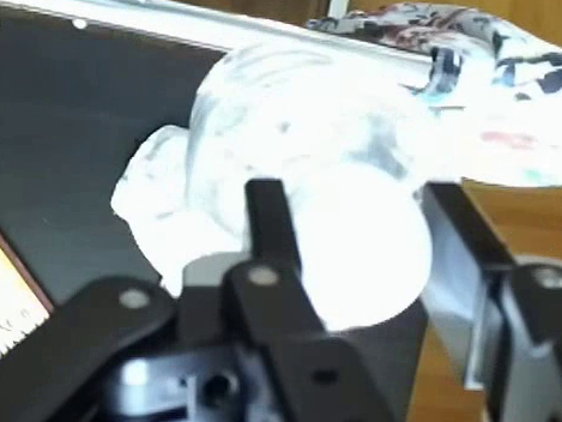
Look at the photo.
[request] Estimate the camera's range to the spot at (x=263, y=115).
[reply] Roughly 20.0 centimeters from the viewpoint.
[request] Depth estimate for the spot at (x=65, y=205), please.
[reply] Somewhere near 85.6 centimeters.
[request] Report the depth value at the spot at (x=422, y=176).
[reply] Depth: 19.0 centimeters.
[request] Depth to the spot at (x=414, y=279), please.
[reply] About 17.1 centimeters.
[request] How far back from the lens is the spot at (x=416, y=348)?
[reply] It's roughly 98.2 centimeters from the lens.
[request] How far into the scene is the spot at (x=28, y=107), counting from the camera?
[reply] It's about 83.0 centimeters away.
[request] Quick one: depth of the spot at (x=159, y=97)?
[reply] 86.0 centimeters.
